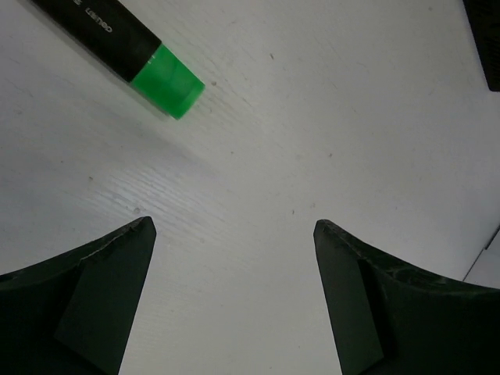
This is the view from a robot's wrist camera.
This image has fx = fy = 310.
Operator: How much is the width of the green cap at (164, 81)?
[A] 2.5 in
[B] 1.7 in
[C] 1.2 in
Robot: C
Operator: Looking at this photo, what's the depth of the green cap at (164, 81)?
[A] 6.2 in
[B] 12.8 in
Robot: A
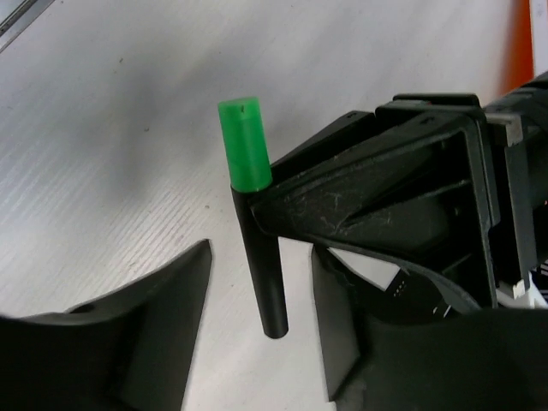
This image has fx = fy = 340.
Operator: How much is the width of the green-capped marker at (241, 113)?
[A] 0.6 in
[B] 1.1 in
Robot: A
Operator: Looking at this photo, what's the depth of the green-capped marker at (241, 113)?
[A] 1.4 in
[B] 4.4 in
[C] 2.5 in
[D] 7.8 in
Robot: B
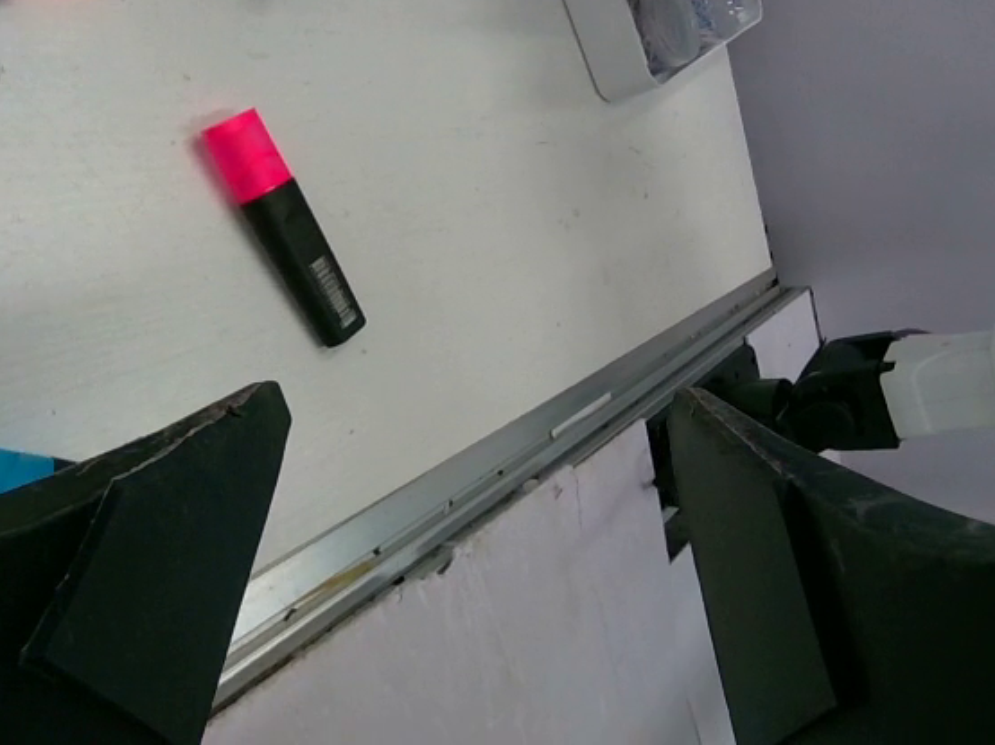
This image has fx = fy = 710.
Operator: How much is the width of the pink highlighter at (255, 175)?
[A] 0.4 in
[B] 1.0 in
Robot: B
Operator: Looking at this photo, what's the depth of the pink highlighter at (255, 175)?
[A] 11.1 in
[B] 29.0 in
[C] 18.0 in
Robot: A
